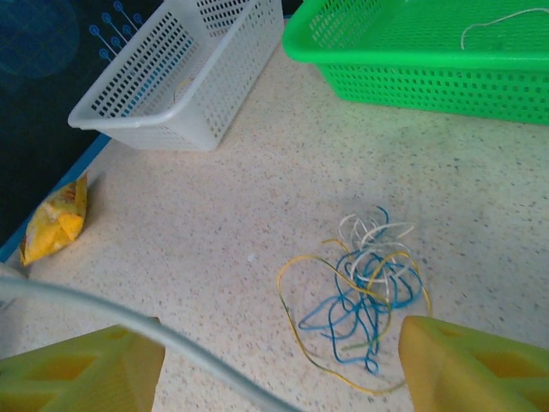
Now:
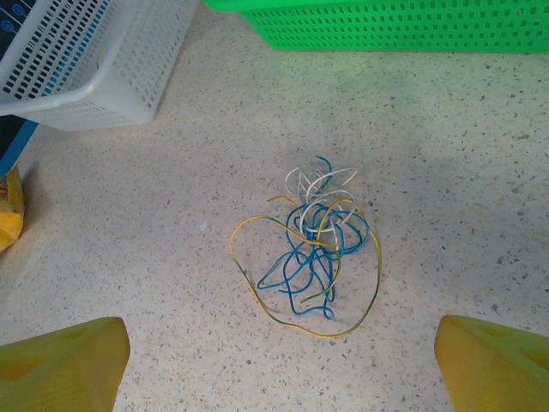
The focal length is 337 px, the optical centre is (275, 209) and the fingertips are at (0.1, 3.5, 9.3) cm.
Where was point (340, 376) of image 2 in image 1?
out of view
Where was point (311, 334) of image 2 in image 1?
[349, 385]
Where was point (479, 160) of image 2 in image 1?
[547, 233]
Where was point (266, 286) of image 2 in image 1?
[307, 327]
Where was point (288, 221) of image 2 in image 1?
[338, 266]
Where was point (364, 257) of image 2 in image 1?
[414, 314]
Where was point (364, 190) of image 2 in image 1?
[420, 246]
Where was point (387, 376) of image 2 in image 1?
out of view
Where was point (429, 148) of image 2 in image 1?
[492, 214]
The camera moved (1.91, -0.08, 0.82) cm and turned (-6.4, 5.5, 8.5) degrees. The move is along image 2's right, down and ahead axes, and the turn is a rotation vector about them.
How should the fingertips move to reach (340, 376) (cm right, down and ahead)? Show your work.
In image 1: out of view, so can't triangulate
Estimated depth ≈ 23.7 cm
Right of the camera = (x - centre x) × depth / focal length = (340 - 275) × 23.7 / 337 = 4.6 cm
Down from the camera = (y - centre y) × depth / focal length = (376 - 209) × 23.7 / 337 = 11.7 cm
Offset = (right, down, depth) - fingertips = (4.6, 11.7, 23.7) - (0.1, 3.5, 9.3) = (4.5, 8.2, 14.4) cm
Between the fingers? no
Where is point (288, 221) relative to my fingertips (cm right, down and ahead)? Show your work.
In image 1: (338, 266)
Lens distortion: small
Corrected for the turn = (338, 266) rotated by (6.4, -5.5, -8.5) degrees = (309, 220)
Shift in x = 309 - 288 = 21 px
Pixels from centre = 309 - 275 = 34 px
Depth = (focal length × move right - pixels from centre × move ahead) / shift = (337 × 1.91 - 34 × 0.82) / 21 = (643.67 - 27.88) / 21 = 615.79 / 21 = 29.3 cm
Right of the camera = (x - centre x) × depth / focal length = (288 - 275) × 29.3 / 337 = 1.1 cm
Down from the camera = (y - centre y) × depth / focal length = (221 - 209) × 29.3 / 337 = 1.0 cm
Offset = (right, down, depth) - fingertips = (1.1, 1.0, 29.3) - (0.1, 3.5, 9.3) = (1.0, -2.5, 20.0) cm
Between the fingers? no
